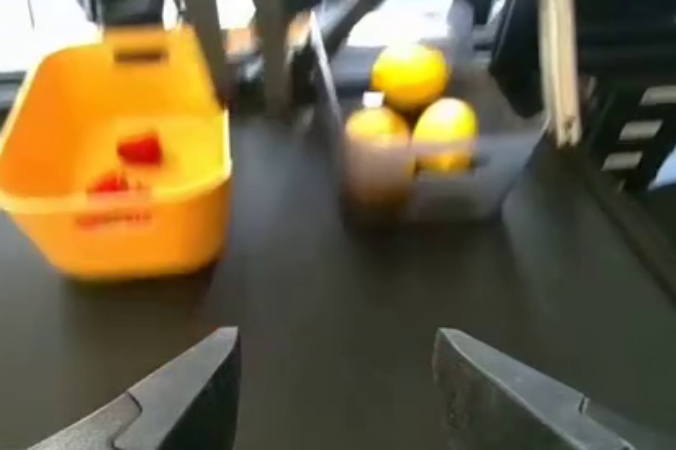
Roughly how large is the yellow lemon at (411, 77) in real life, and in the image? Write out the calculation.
True size ≈ 6.3 cm
Opposite edges: (372, 77), (447, 77)
Size in the image = 447 - 372 = 75 px
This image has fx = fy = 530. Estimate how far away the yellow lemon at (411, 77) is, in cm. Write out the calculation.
Depth = focal length · true size / size in the image = 530 · 6.3 / 75 = 44.5 cm
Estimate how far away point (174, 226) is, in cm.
31.4
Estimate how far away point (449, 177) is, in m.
0.349
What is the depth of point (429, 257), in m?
0.366
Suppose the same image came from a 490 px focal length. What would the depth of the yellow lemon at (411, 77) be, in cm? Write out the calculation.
Depth = focal length · true size / size in the image = 490 · 6.3 / 75 = 41.2 cm
